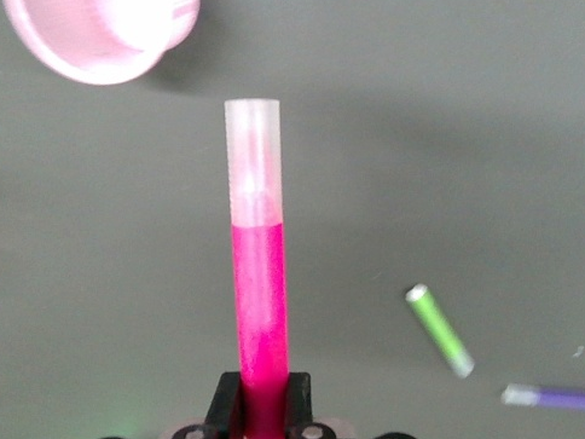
the pink marker at (261, 310) vs pixel (105, 304) nearer camera: The pink marker at (261, 310).
est. distance the pink marker at (261, 310) to pixel (103, 353): 0.464 m.
depth reading for pixel (206, 403): 0.563 m.
measured depth of pixel (221, 312): 0.496 m.
pixel (103, 353) camera depth: 0.528 m.
pixel (566, 104) depth value: 0.385 m.
pixel (473, 261) distance from viewpoint: 0.457 m.
estimated 3D distance, pixel (206, 403) to pixel (221, 312): 0.146 m.
